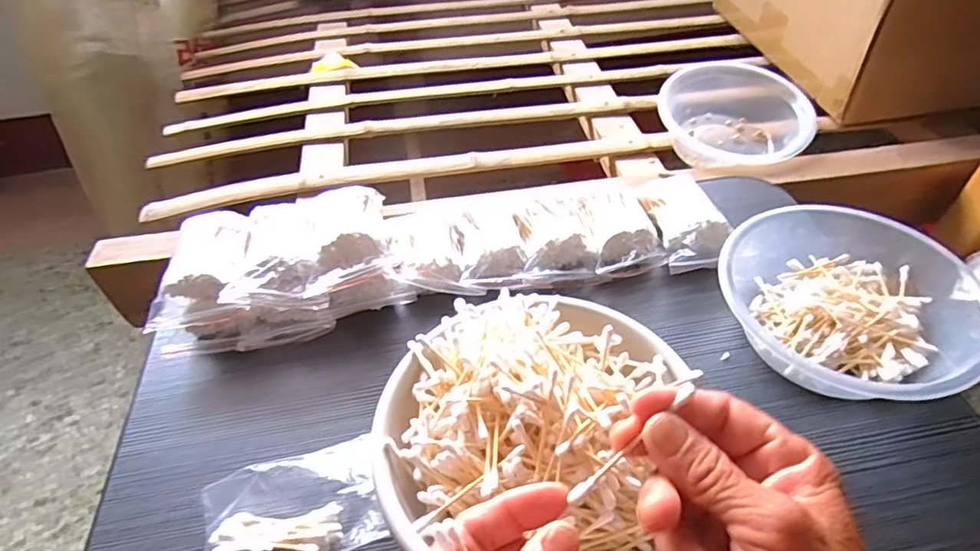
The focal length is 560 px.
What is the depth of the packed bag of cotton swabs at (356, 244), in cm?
46.4
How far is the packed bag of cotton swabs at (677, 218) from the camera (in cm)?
49.5
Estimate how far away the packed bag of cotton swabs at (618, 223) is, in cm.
50.0
